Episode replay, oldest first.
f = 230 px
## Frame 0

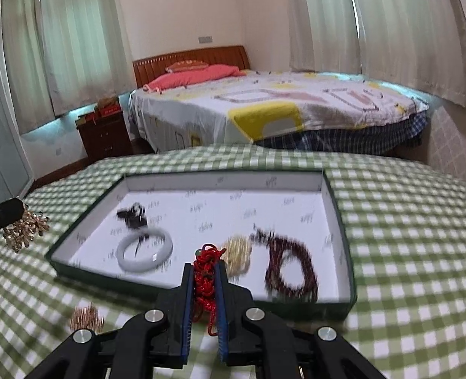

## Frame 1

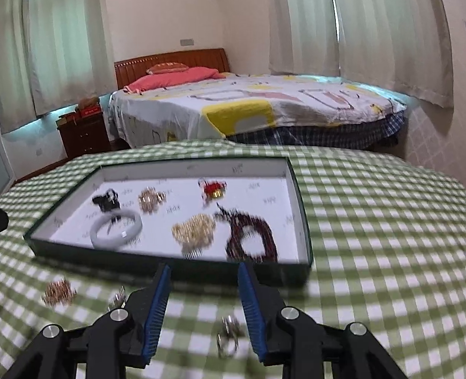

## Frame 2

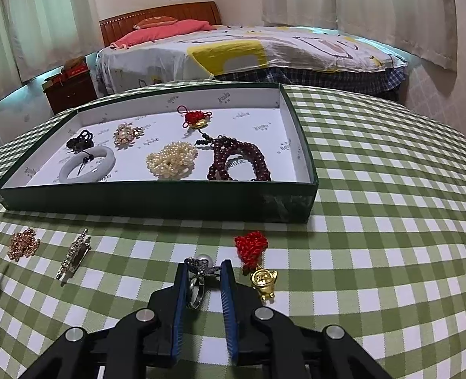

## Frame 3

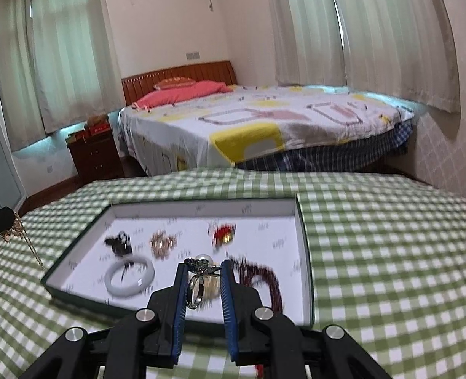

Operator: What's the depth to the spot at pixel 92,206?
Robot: Estimated at 46.9 cm.
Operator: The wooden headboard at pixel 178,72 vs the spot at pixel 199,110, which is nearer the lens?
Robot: The spot at pixel 199,110 sits closer.
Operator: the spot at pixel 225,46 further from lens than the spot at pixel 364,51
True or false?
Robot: true
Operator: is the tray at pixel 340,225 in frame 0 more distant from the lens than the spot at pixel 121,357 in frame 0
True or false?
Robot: true
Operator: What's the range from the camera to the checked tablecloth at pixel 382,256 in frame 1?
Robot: It's 20.4 cm away.
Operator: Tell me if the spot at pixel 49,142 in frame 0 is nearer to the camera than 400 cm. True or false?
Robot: true
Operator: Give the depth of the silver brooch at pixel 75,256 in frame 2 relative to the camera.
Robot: About 13.1 cm from the camera.
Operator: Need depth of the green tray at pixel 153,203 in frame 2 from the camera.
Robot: It's roughly 15.2 cm from the lens.
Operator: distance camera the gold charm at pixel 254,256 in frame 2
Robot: 12.8 cm or so.
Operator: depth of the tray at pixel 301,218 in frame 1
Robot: 22.2 cm or so.
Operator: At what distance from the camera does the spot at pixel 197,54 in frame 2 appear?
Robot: Roughly 48.1 cm from the viewpoint.
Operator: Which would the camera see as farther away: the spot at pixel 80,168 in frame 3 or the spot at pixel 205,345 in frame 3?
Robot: The spot at pixel 80,168 in frame 3 is farther.
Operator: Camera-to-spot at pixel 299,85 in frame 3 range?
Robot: That's 187.8 cm.
